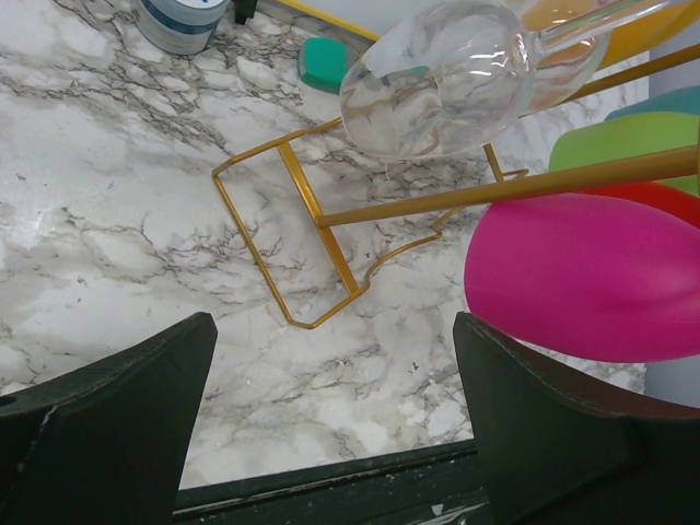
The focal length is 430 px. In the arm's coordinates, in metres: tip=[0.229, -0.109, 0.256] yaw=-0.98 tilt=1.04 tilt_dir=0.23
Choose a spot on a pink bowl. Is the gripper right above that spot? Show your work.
Pink bowl: pixel (582, 276)
Going straight down, the gripper lands at: (191, 305)
Gap right in the picture: about 0.107 m
Gap up in the picture: about 0.017 m
Picture right, in the arm's axes = (cos(yaw), sin(yaw)) = (cos(-0.98), sin(-0.98)) = (0.557, -0.830)
Picture up, in the arm's axes = (-sin(yaw), cos(yaw)) = (0.830, 0.557)
Move = gap right * picture right + gap up * picture up = 0.107 * (0.557, -0.830) + 0.017 * (0.830, 0.557) = (0.074, -0.079) m
Goal = tip + move = (0.229, -0.109) + (0.074, -0.079) = (0.303, -0.188) m
Length of the move = sqrt(0.074^2 + (-0.079)^2) = 0.108 m
Lined up (within 0.02 m)? 0.108 >= 0.02, so no
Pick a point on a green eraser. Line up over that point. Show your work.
Green eraser: pixel (324, 60)
Going straight down, the gripper lands at: (191, 305)
Gap right in the picture: about 0.108 m
Gap up in the picture: about 0.231 m
Picture right, in the arm's axes = (cos(yaw), sin(yaw)) = (cos(-0.98), sin(-0.98)) = (0.557, -0.830)
Picture up, in the arm's axes = (-sin(yaw), cos(yaw)) = (0.830, 0.557)
Move = gap right * picture right + gap up * picture up = 0.108 * (0.557, -0.830) + 0.231 * (0.830, 0.557) = (0.252, 0.039) m
Goal = tip + move = (0.229, -0.109) + (0.252, 0.039) = (0.481, -0.070) m
Length of the move = sqrt(0.252^2 + 0.039^2) = 0.255 m
Already lined up (within 0.02 m)? 0.255 >= 0.02, so no
